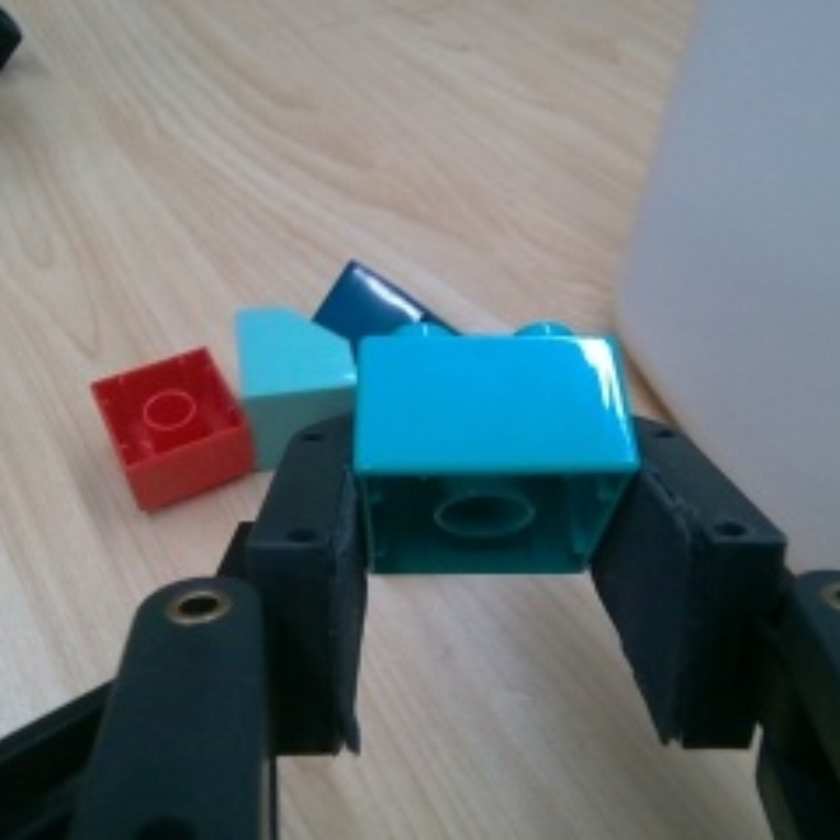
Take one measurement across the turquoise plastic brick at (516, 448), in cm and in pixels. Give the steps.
Actual size: about 3.2 cm
Edge pixels: (355, 448), (635, 448)
Size in pixels = 635 - 355 = 280 px
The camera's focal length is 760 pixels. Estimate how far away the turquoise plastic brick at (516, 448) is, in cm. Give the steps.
Distance = focal length * actual size / size in pixels = 760 * 3.2 / 280 = 8.7 cm
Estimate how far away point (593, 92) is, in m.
0.360
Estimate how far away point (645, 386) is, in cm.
23.9
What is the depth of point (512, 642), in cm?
18.2
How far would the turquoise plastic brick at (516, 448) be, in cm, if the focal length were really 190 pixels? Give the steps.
Distance = focal length * actual size / size in pixels = 190 * 3.2 / 280 = 2.2 cm
